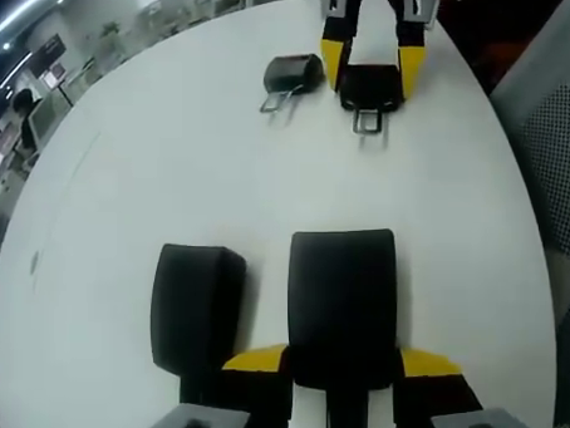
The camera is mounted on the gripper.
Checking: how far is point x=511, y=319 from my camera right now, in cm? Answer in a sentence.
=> Judging by eye, point x=511, y=319 is 9.9 cm from the camera.
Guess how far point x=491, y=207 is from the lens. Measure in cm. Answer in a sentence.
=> From the viewpoint of this photo, point x=491, y=207 is 13.4 cm away.
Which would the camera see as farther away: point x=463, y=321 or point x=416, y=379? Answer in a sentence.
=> Of point x=463, y=321 and point x=416, y=379, the more remote from the camera is point x=463, y=321.
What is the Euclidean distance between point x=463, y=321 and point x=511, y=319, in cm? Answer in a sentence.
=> As the crow flies, point x=463, y=321 to point x=511, y=319 is 3.2 cm.
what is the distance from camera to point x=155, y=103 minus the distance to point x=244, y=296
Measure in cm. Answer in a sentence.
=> Compared with point x=244, y=296, point x=155, y=103 is farther from the lens by 17.5 cm.
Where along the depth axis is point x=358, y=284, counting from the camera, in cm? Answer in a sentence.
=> Point x=358, y=284 sits 11.3 cm from the camera.
